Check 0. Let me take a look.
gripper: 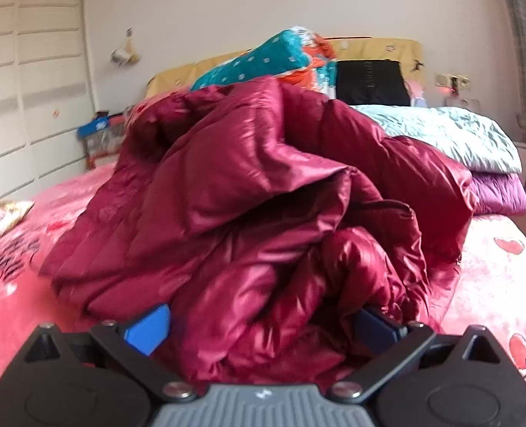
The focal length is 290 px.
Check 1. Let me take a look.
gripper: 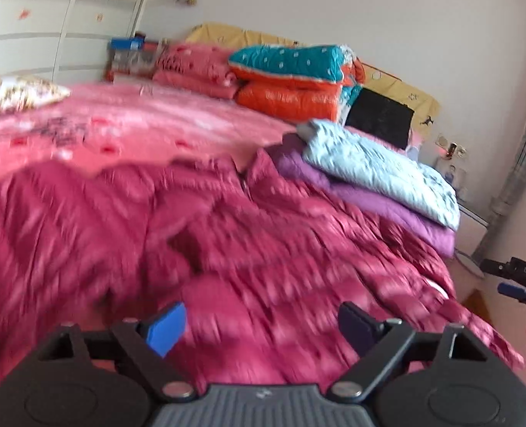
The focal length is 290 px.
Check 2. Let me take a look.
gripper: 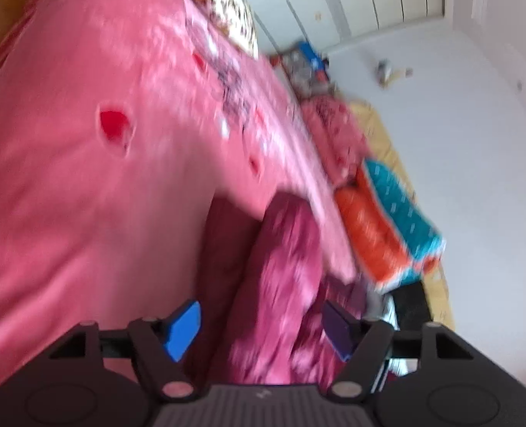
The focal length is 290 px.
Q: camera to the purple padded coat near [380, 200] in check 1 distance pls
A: The purple padded coat near [380, 200] in check 1 appears at a camera distance of 22.6 inches.
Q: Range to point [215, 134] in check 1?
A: In camera coordinates, point [215, 134] in check 1 has a depth of 31.5 inches.
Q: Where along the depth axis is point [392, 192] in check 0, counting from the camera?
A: Point [392, 192] in check 0 lies at roughly 6.9 inches from the camera.
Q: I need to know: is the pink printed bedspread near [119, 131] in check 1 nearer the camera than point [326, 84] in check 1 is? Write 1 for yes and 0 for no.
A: 1
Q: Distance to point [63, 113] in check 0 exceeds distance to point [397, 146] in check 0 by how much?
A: Taking point [397, 146] in check 0 as the reference, point [63, 113] in check 0 is farther away by 70.3 inches.
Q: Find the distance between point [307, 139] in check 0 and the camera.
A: The camera's distance to point [307, 139] in check 0 comes out to 7.8 inches.
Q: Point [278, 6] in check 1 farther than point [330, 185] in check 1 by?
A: The extra depth of point [278, 6] in check 1 over point [330, 185] in check 1 is 44.8 inches.
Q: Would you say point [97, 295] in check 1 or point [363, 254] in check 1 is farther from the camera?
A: Of point [97, 295] in check 1 and point [363, 254] in check 1, the camera is farther from point [363, 254] in check 1.
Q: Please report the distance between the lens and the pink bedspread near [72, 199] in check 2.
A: Looking through the camera, the pink bedspread near [72, 199] in check 2 is about 6.1 inches away.
